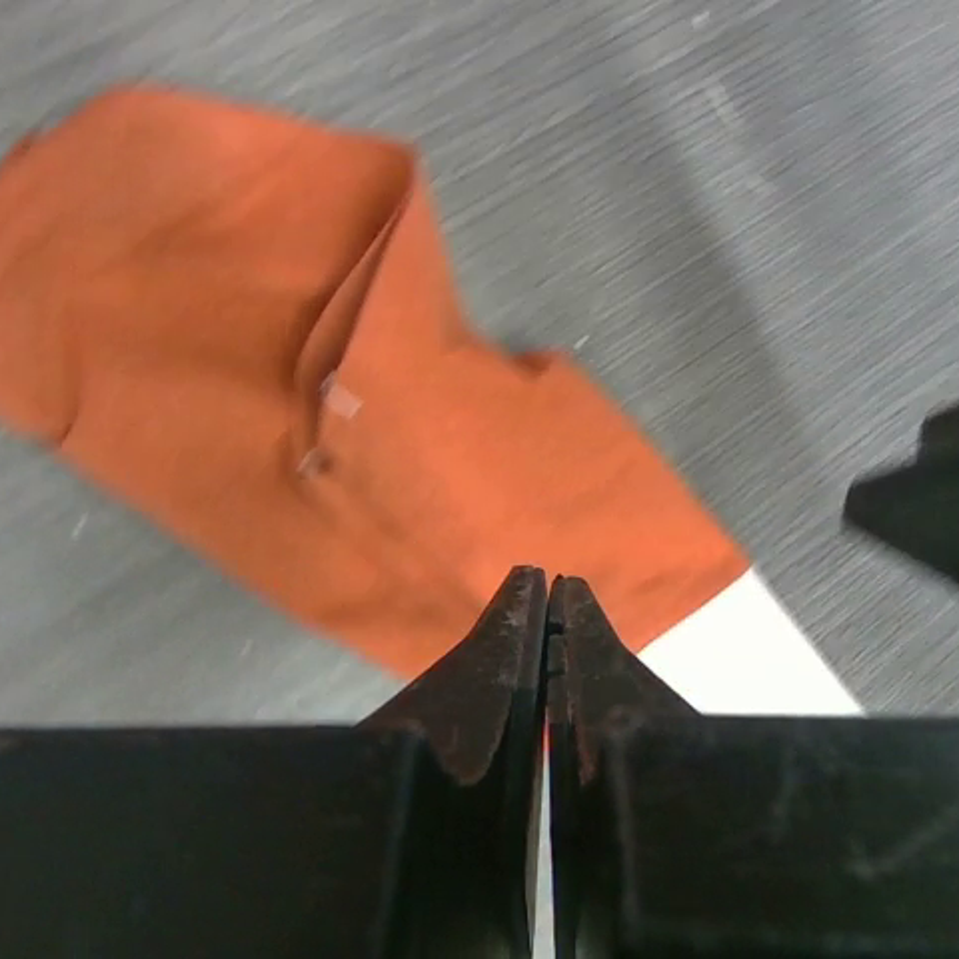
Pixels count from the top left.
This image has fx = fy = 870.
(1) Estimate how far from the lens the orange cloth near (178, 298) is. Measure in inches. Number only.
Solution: 7.8
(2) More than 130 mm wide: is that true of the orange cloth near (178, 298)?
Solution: Nope
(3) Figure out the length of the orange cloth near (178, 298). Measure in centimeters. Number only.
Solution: 20.5
